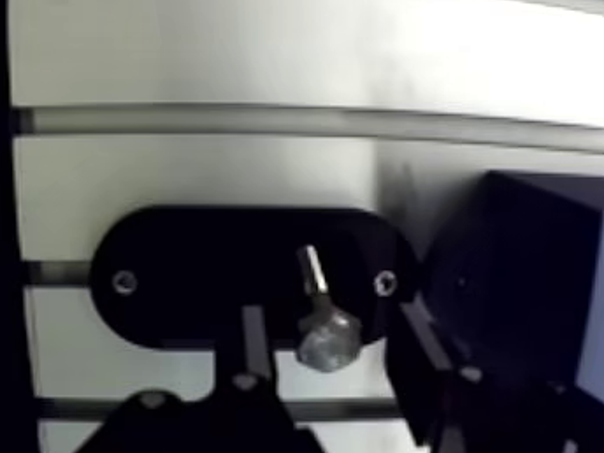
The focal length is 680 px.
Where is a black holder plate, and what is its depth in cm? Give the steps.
Location: (209, 255)
Edges: (90, 277), (415, 277)
Apparent size = 415 - 90 = 325 px
Real size ≈ 10.3 cm
Distance from the camera = focal length * real size / apparent size = 680 * 10.3 / 325 = 21.6 cm
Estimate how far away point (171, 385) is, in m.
0.228
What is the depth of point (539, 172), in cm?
20.6
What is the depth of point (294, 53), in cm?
19.9
